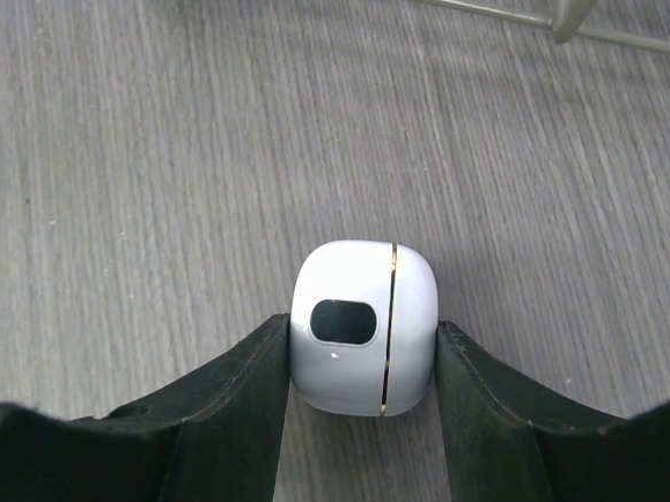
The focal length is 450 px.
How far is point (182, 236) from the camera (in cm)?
15.8
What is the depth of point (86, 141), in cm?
16.3
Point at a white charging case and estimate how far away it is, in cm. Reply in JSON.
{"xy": [363, 309], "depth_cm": 12.9}
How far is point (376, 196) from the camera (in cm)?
16.1
